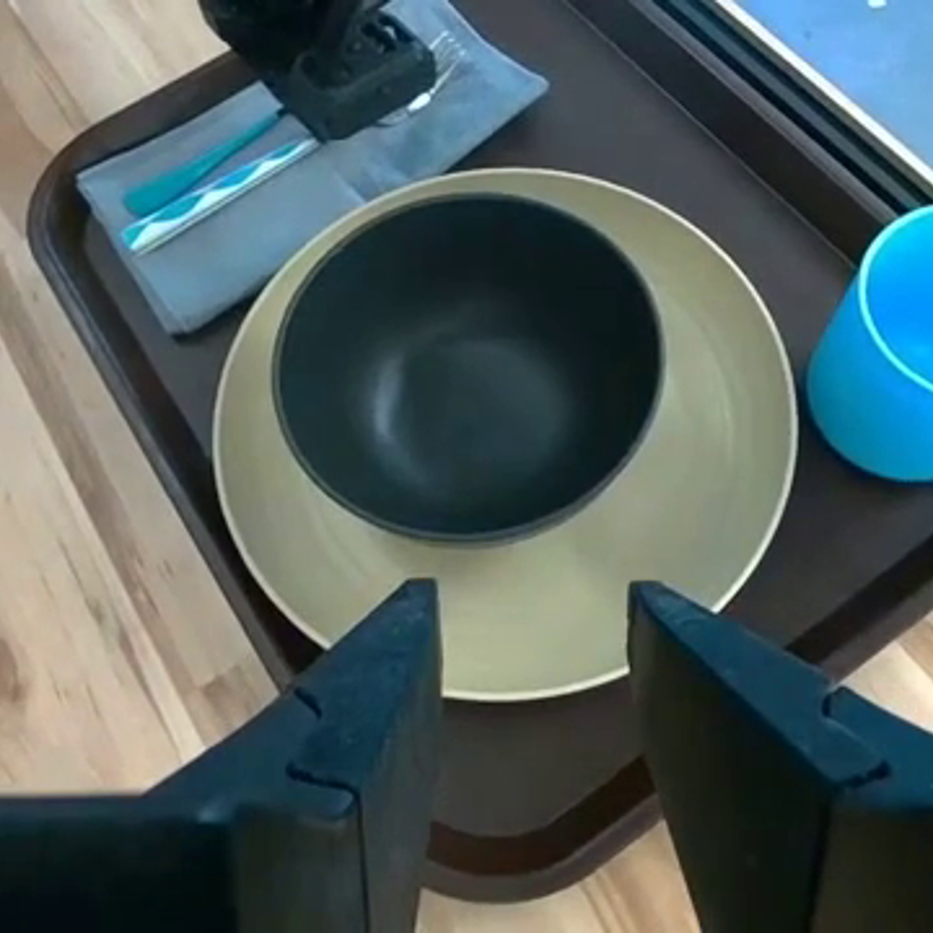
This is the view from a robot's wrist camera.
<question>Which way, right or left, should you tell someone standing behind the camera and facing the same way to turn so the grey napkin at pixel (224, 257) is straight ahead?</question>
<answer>left</answer>
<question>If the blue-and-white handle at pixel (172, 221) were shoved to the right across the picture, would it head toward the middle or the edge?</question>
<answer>the middle</answer>
